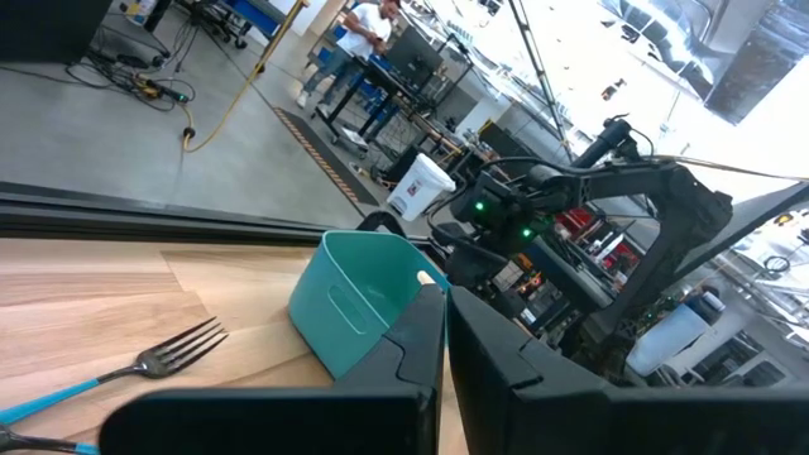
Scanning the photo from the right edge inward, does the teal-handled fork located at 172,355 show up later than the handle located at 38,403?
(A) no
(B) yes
(A) no
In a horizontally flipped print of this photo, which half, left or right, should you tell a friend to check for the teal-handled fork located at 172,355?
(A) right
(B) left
(A) right
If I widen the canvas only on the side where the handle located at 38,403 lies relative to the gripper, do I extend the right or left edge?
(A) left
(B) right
(A) left
